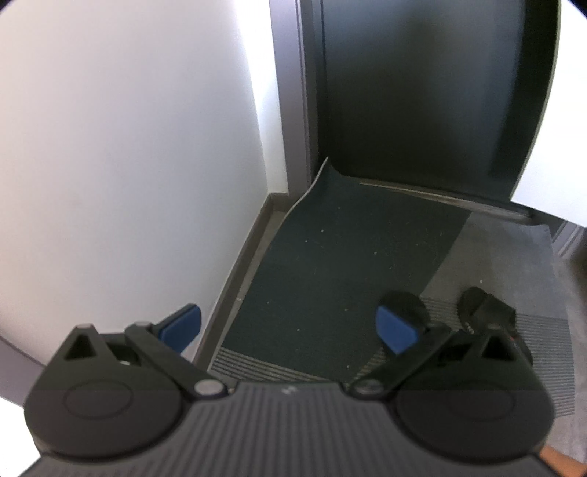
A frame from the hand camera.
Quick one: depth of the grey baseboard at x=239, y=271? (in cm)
around 66.2 centimetres
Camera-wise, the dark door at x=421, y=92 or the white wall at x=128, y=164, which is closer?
the white wall
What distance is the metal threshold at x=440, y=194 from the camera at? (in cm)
around 84.5 centimetres
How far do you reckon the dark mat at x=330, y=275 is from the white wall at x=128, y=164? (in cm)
around 52.2 centimetres
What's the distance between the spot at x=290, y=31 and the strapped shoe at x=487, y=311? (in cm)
around 81.2 centimetres
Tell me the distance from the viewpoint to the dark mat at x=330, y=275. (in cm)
around 68.0 centimetres
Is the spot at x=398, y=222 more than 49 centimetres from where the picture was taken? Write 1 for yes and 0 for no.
1
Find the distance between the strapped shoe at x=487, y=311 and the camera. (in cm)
around 51.9 centimetres
